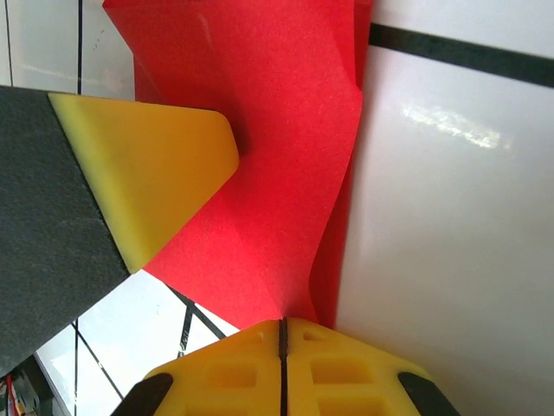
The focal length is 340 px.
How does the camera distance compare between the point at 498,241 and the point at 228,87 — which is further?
the point at 228,87

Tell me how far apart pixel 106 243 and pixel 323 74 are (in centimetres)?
5.6

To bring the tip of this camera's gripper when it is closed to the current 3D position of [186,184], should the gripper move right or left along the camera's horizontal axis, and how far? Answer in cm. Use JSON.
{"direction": "left", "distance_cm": 2.2}

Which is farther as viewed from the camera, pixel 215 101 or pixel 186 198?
pixel 215 101

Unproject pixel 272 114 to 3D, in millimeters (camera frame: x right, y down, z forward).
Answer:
(-1, -24, 84)

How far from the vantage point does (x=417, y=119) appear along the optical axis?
0.216 ft

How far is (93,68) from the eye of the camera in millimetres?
145

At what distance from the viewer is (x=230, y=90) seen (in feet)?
0.29

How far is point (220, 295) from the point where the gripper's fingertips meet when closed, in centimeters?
3.0

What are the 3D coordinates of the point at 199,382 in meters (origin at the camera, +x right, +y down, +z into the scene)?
(-0.014, 0.031, 0.062)

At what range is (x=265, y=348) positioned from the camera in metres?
0.07

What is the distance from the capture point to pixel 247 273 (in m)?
0.10

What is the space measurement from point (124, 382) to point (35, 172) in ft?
0.55

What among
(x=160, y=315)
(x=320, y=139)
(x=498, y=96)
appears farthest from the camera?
(x=160, y=315)

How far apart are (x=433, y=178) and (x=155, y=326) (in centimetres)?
13.2

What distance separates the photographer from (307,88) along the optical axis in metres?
0.08

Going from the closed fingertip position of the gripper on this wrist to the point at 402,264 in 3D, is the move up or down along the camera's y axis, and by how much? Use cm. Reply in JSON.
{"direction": "up", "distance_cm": 2.3}

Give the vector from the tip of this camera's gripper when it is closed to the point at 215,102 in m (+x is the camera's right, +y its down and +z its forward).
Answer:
(-0.019, -0.065, 0.002)

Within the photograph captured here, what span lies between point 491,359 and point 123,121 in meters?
0.08

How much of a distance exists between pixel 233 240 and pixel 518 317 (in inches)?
2.85

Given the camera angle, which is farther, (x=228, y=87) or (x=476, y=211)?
(x=228, y=87)

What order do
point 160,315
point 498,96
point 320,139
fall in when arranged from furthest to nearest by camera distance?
point 160,315 → point 320,139 → point 498,96

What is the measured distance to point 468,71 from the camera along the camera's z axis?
5.9 cm

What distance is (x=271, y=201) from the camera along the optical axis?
9.0cm

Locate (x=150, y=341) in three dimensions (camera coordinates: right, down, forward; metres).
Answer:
(-0.058, 0.060, 0.156)

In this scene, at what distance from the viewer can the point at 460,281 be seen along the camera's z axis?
0.07 meters

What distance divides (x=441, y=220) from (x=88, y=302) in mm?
70
